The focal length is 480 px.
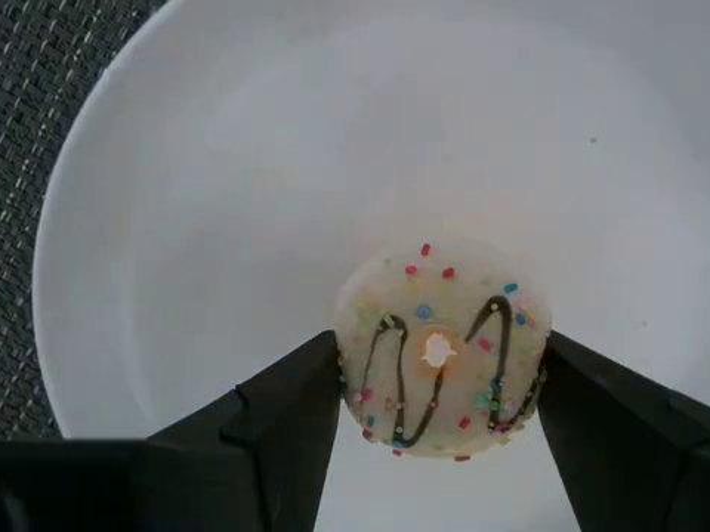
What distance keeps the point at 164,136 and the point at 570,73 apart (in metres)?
0.09

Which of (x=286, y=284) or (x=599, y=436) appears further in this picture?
(x=286, y=284)

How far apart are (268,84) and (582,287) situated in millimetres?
89

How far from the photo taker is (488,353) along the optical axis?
9.0cm

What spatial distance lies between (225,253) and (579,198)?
3.40 inches

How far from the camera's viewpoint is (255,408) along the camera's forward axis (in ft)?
0.23

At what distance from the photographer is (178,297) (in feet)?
0.41

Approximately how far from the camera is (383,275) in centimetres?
9.8

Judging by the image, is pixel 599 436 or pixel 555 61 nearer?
pixel 599 436

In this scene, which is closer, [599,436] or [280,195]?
[599,436]

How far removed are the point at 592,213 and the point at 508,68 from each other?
0.128 ft

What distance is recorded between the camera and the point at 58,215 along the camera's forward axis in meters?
0.10

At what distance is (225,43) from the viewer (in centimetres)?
9.6

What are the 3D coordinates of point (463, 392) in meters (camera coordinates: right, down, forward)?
(0.021, 0.024, 0.089)

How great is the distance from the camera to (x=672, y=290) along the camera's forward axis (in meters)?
0.11

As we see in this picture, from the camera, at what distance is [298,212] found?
0.385ft

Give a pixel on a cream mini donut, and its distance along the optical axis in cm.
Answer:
(441,355), 9.1 cm

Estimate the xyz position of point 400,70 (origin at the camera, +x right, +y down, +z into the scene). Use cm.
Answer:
(1.0, -4.2, 10.4)
